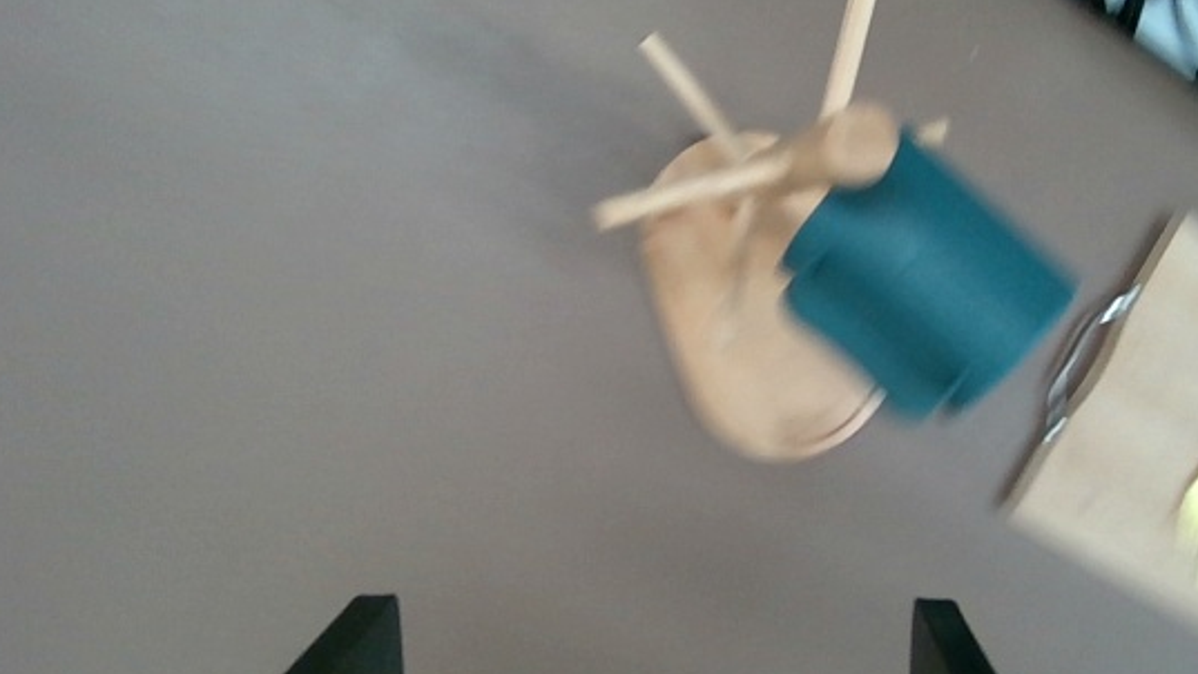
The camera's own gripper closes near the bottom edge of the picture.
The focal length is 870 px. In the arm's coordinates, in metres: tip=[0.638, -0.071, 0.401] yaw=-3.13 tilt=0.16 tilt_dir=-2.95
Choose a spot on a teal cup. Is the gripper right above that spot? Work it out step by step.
Teal cup: at (926, 280)
Where the gripper would land: (600, 382)
Error right in the image ≈ 0.119 m
Error up in the image ≈ 0.066 m
Image right, in the arm's axes = (cos(yaw), sin(yaw)) = (cos(-3.13), sin(-3.13)) = (-1.000, -0.012)
Image up, in the arm's axes = (-sin(yaw), cos(yaw)) = (0.012, -1.000)
Move = error right * image right + error up * image up = 0.119 * (-1.000, -0.012) + 0.066 * (0.012, -1.000) = (-0.118, -0.067) m
Goal = tip + move = (0.638, -0.071) + (-0.118, -0.067) = (0.520, -0.138) m
Length of the move = sqrt((-0.118)^2 + (-0.067)^2) = 0.136 m
Lined up (within 0.02 m)? 0.136 >= 0.02, so no
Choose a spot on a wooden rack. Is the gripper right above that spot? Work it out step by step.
Wooden rack: at (746, 313)
Where the gripper would land: (600, 382)
Error right in the image ≈ 0.096 m
Error up in the image ≈ 0.042 m
Image right, in the arm's axes = (cos(yaw), sin(yaw)) = (cos(-3.13), sin(-3.13)) = (-1.000, -0.012)
Image up, in the arm's axes = (-sin(yaw), cos(yaw)) = (0.012, -1.000)
Move = error right * image right + error up * image up = 0.096 * (-1.000, -0.012) + 0.042 * (0.012, -1.000) = (-0.095, -0.043) m
Goal = tip + move = (0.638, -0.071) + (-0.095, -0.043) = (0.543, -0.114) m
Length of the move = sqrt((-0.095)^2 + (-0.043)^2) = 0.104 m
Lined up (within 0.02 m)? 0.104 >= 0.02, so no
